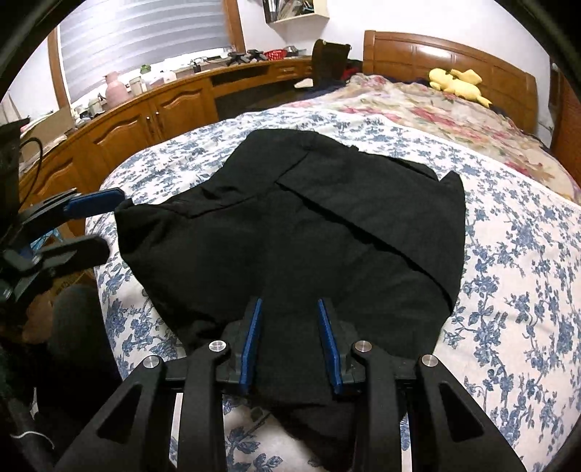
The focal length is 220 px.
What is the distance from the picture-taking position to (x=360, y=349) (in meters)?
0.075

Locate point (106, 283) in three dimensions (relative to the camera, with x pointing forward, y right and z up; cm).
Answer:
(27.2, -29.0, -5.6)

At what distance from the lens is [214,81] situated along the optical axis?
0.993 m

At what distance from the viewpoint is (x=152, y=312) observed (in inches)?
9.35

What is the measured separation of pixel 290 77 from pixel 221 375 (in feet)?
6.158

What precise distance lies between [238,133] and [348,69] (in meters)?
1.260

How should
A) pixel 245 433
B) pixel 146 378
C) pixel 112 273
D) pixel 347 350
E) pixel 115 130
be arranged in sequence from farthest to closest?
pixel 115 130 > pixel 112 273 > pixel 245 433 > pixel 347 350 > pixel 146 378

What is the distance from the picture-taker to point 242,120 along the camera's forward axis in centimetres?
65.5

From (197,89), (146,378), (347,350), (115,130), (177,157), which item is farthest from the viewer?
(197,89)

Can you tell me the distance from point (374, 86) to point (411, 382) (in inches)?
58.32

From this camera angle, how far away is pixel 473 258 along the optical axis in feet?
0.734

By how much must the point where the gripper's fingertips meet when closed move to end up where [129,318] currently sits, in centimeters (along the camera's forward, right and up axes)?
(10.2, -20.7, -5.6)

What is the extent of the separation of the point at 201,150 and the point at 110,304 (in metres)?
0.433

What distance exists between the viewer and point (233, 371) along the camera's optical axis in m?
0.068

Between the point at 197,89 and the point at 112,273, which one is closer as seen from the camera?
the point at 112,273

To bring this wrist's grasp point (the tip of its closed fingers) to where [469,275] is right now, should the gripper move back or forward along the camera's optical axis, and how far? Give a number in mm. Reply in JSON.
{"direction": "forward", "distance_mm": 81}

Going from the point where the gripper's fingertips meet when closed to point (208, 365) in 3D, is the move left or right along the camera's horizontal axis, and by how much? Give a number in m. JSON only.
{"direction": "left", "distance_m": 0.028}

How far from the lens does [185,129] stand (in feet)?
3.252

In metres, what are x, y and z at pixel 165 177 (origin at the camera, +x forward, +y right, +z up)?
(0.445, -0.280, 0.161)

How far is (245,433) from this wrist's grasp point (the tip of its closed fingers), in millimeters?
133

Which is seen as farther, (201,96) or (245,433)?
(201,96)

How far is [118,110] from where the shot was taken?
0.660 meters

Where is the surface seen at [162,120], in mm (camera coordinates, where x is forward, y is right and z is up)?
(868, -627, 641)

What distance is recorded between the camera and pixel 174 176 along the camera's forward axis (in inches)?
17.41

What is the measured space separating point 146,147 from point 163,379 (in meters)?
1.176

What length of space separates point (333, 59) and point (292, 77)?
1.675 feet
